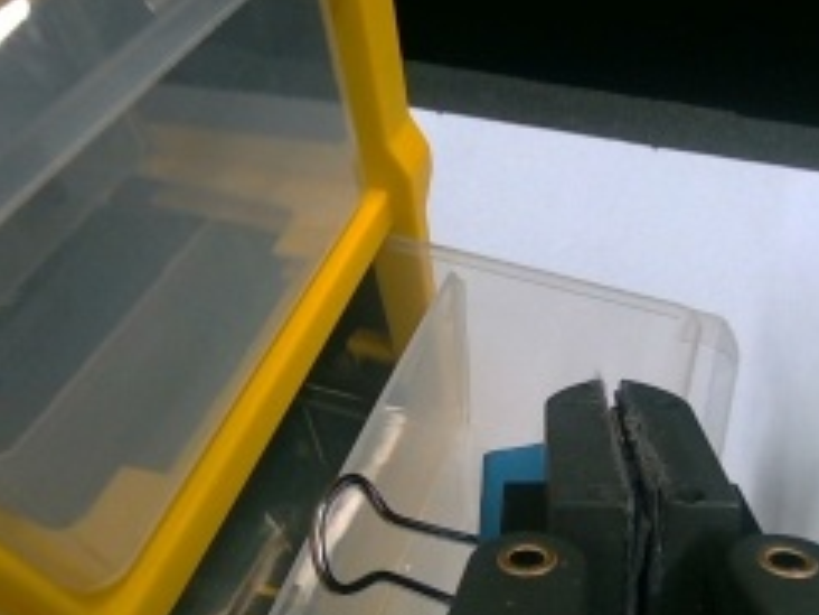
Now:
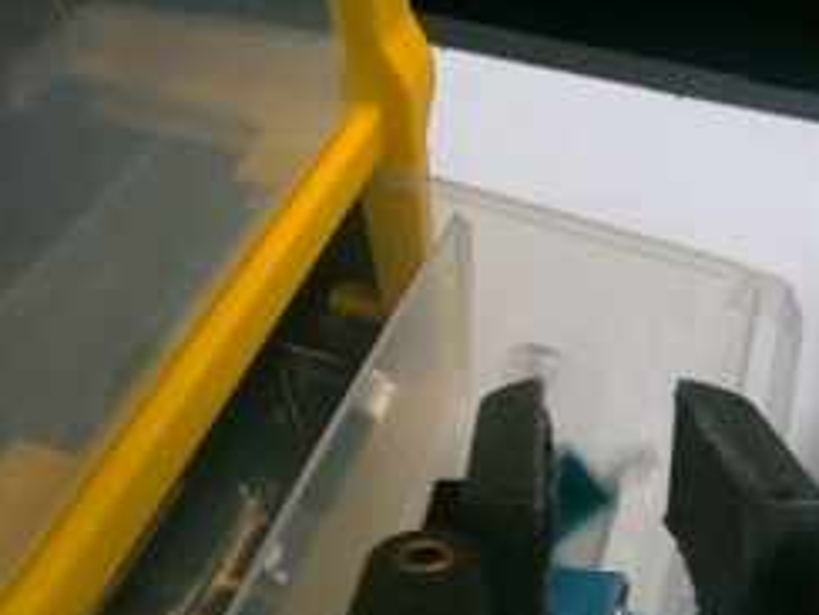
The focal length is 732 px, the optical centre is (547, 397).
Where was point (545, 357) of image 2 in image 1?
[529, 389]
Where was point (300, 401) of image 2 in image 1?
[322, 435]
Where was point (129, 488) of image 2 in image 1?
[206, 500]
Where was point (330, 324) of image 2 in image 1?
[346, 366]
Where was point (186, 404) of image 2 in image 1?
[245, 435]
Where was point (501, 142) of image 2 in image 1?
[493, 195]
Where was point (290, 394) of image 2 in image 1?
[313, 429]
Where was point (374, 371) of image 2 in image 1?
[387, 405]
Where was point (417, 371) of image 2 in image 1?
[423, 404]
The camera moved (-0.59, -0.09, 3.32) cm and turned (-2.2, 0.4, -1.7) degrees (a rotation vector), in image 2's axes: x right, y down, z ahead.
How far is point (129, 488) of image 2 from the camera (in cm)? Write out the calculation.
In image 1: (206, 500)
Lens distortion: small
With the camera's turn undone = (206, 500) rotated by (2.2, -0.4, 1.7) degrees = (199, 462)
Parallax in x = 199 - 129 = 70 px
Pixels from centre = 199 - 547 = -348 px
Depth = (focal length * move right - pixels from centre * move ahead) / parallax = (732 * (-0.59) - (-348) * 3.32) / 70 = (-431.88 - (-1155.36)) / 70 = 723.48 / 70 = 10.3 cm
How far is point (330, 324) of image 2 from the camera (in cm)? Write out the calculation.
In image 1: (346, 366)
Lens distortion: small
With the camera's turn undone = (346, 366) rotated by (2.2, -0.4, 1.7) degrees = (341, 332)
Parallax in x = 341 - 330 = 11 px
Pixels from centre = 341 - 547 = -206 px
Depth = (focal length * move right - pixels from centre * move ahead) / parallax = (732 * (-0.59) - (-206) * 3.32) / 11 = (-431.88 - (-683.92)) / 11 = 252.04 / 11 = 22.9 cm
